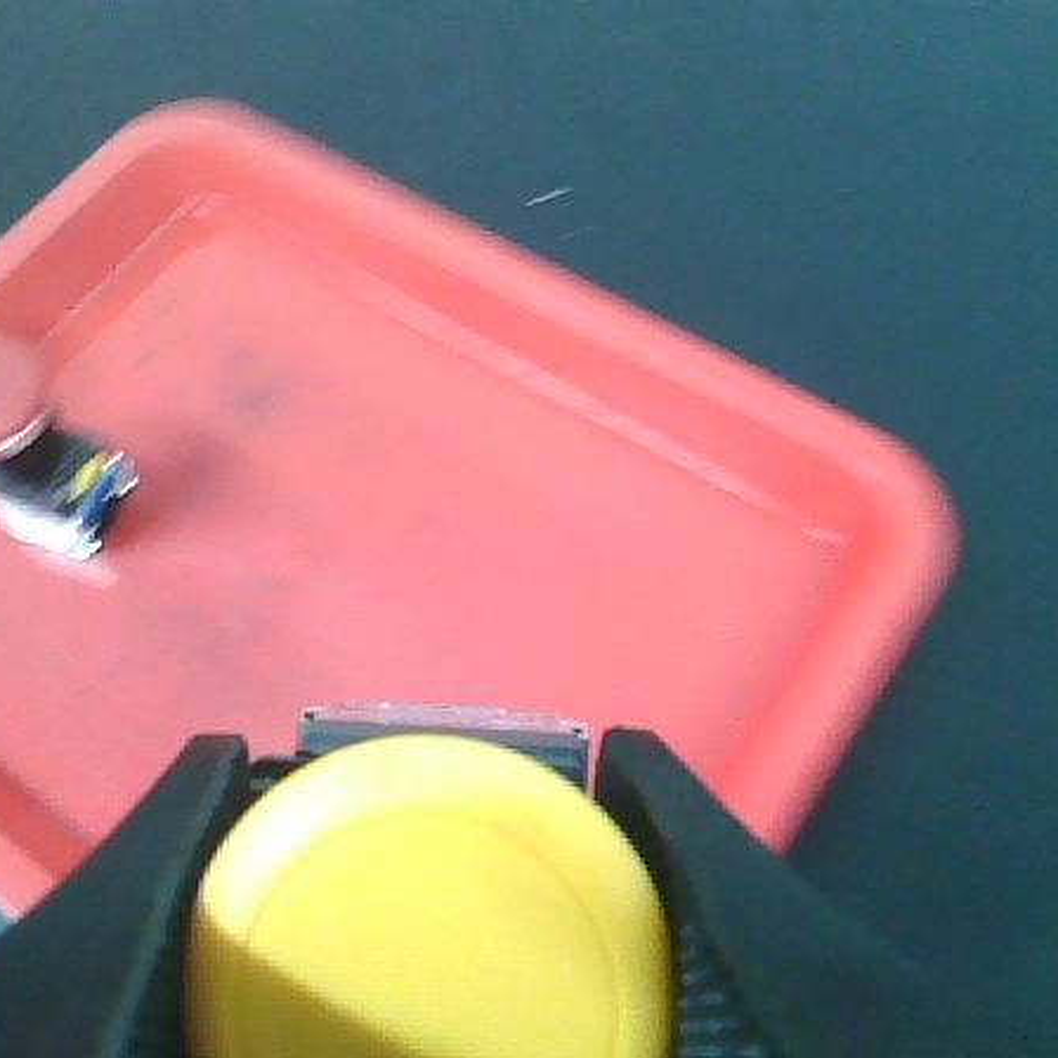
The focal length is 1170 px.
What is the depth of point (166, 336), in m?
0.446
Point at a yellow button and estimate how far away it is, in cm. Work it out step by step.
Position in the image: (430, 945)
Edges: (192, 934), (667, 934)
Apparent size = 667 − 192 = 475 px
Actual size ≈ 3.8 cm
Distance from the camera = focal length × actual size / apparent size = 1170 × 3.8 / 475 = 9.4 cm
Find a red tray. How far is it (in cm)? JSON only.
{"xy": [447, 473], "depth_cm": 40.6}
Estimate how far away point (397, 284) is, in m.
0.439
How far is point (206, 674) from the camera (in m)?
0.376
